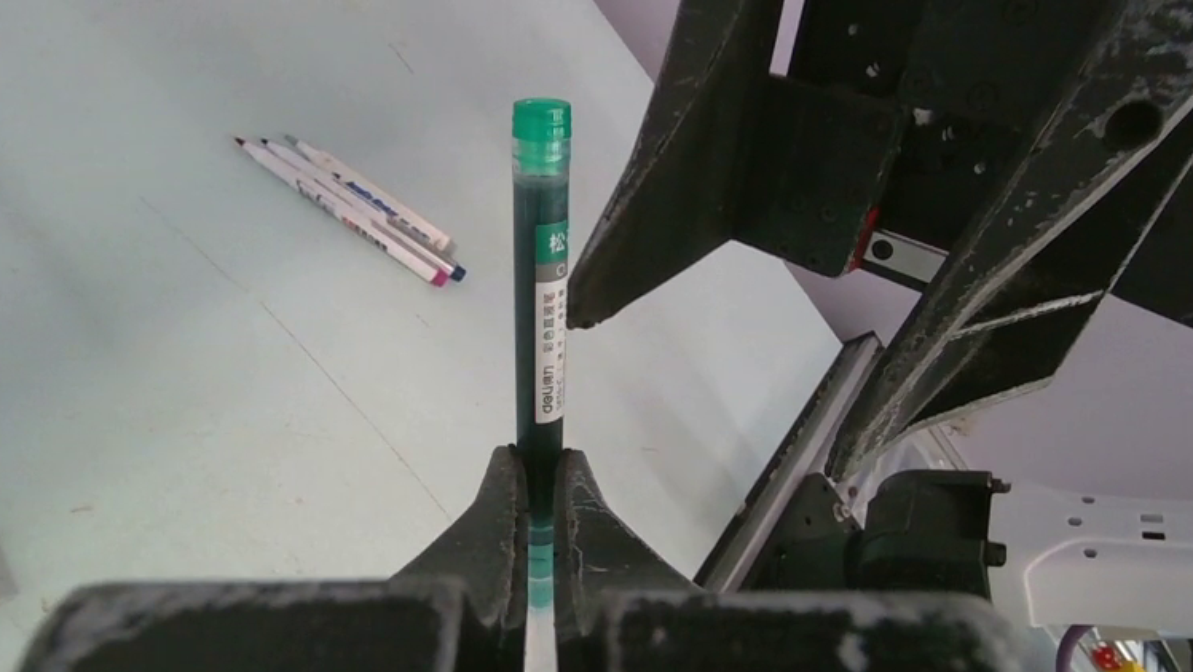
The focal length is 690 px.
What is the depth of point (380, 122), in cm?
42.7
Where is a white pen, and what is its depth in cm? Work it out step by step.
Location: (322, 195)
Edges: (238, 137), (444, 283)
Size in the image = √((444 − 238)² + (283 − 137)²) = 252 px
True size ≈ 13.3 cm
Distance from the camera = focal length × true size ÷ size in the image = 690 × 13.3 ÷ 252 = 36.4 cm
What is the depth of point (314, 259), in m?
0.369
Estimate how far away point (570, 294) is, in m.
0.164
